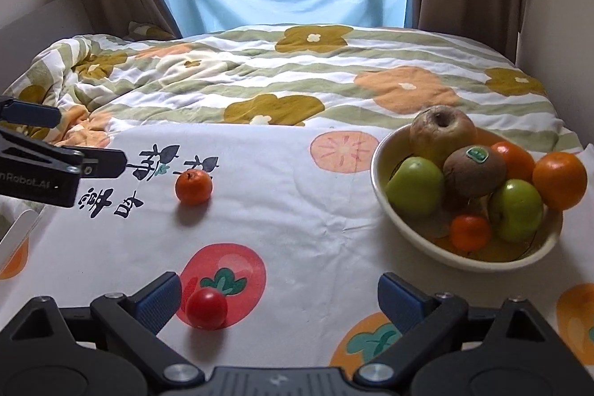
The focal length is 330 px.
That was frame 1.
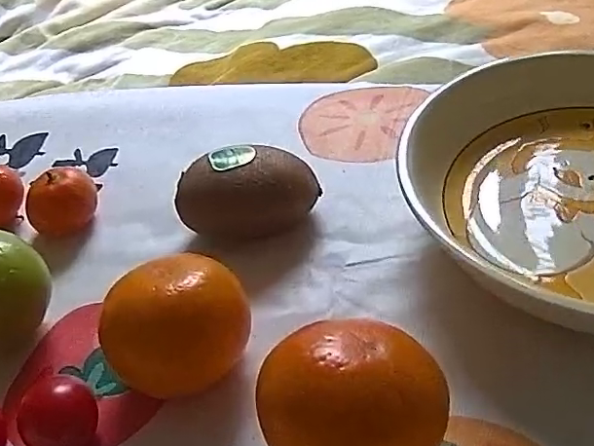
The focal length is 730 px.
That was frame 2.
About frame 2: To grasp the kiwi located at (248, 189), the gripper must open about 0.044 m.
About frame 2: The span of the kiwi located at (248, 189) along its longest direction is 0.067 m.
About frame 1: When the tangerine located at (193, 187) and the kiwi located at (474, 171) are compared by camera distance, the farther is the tangerine.
